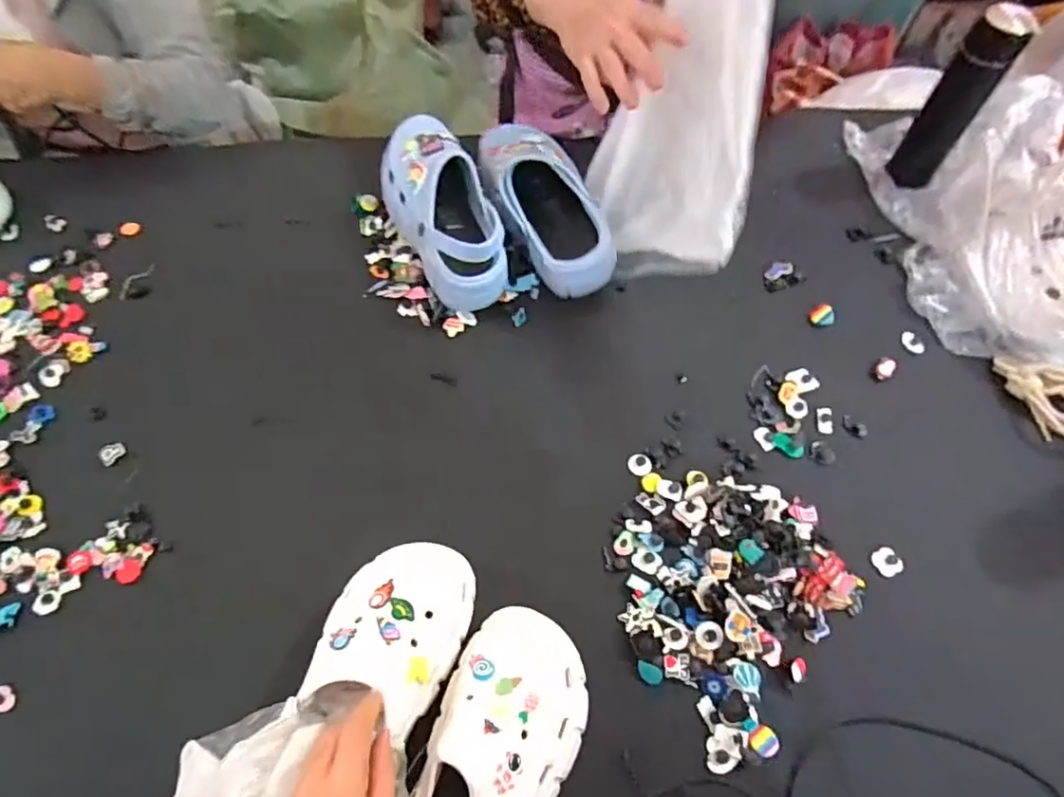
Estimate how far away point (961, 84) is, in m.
0.716
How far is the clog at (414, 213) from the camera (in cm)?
70.0
